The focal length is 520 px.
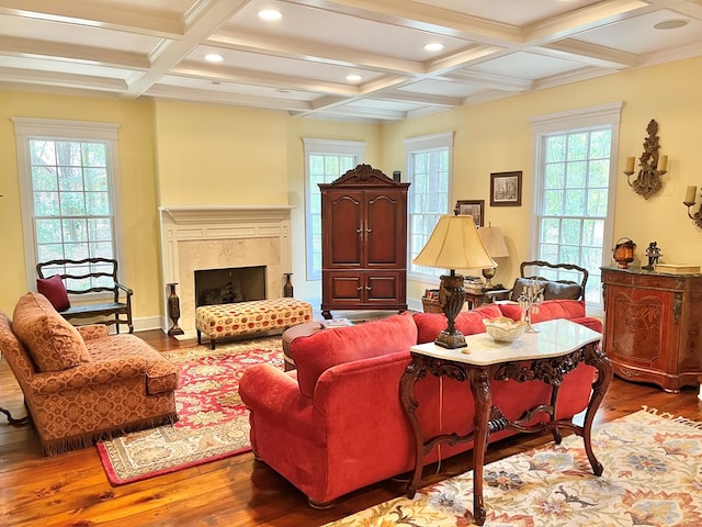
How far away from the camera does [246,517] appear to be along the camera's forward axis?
2543 mm

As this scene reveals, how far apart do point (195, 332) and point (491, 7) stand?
463cm

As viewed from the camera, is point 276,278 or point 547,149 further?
point 276,278

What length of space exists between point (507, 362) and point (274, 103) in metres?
4.91

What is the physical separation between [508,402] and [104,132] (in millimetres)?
5176

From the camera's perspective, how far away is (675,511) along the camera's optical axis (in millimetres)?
2553

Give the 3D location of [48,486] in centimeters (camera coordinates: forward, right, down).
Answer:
(284, -164, 121)

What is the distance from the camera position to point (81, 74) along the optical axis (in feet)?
17.0

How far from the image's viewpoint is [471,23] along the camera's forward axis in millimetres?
3588

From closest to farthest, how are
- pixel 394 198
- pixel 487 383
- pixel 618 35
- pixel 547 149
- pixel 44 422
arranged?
pixel 487 383
pixel 44 422
pixel 618 35
pixel 547 149
pixel 394 198

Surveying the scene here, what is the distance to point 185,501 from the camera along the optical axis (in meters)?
2.69

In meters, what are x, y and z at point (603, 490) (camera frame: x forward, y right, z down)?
(2.74, 1.33, 1.19)

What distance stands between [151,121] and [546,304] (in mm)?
4950

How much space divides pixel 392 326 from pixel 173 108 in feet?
14.8

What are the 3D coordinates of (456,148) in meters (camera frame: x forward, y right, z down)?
(6.52, 1.32, -1.43)

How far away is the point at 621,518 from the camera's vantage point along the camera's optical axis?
2.49 metres

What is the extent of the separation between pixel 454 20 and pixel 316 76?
205cm

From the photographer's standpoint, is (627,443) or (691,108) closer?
(627,443)

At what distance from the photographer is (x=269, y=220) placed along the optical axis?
6711mm

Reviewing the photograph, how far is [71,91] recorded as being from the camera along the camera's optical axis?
5.64m

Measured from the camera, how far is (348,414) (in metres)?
2.47

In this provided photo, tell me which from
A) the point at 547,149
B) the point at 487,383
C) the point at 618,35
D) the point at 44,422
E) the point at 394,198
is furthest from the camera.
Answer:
the point at 394,198

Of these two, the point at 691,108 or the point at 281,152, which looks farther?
the point at 281,152
